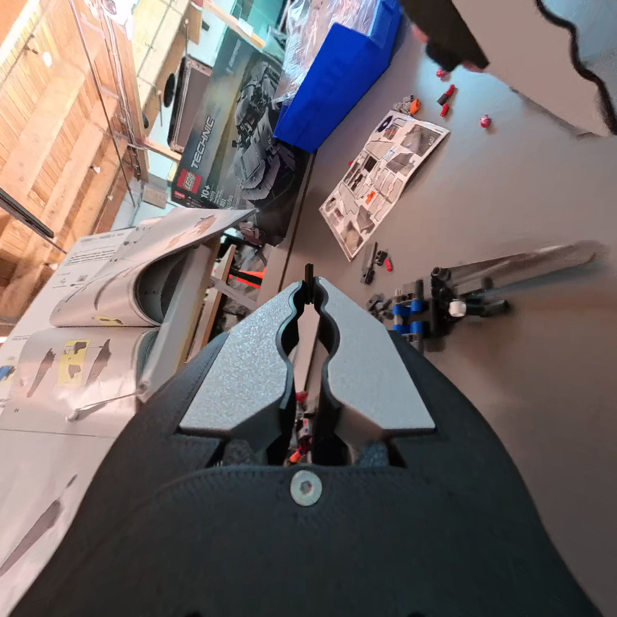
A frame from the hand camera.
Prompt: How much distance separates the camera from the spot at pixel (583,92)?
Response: approximately 4.2 in

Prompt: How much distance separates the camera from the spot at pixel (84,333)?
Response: approximately 12.0 in

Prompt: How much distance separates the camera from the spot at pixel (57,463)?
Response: approximately 9.8 in

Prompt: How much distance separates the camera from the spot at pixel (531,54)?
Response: approximately 4.2 in

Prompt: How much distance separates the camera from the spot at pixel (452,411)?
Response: approximately 2.6 in

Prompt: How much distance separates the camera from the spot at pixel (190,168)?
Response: approximately 21.3 in

